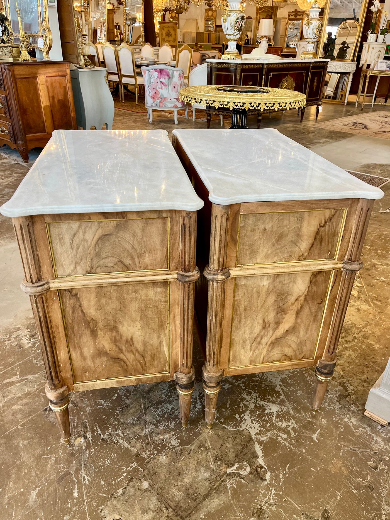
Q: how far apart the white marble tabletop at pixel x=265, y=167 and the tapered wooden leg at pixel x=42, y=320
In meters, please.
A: Roughly 0.860 m in a straight line.
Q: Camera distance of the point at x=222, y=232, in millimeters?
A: Somewhere near 1514 mm.
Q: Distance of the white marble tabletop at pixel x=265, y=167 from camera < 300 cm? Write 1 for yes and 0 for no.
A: 1
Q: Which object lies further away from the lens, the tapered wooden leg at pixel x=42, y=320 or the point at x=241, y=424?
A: The point at x=241, y=424 is further away.
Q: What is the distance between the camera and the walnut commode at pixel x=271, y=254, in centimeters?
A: Estimated at 159.8 cm.
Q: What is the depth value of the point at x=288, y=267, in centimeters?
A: It's 162.6 cm away.
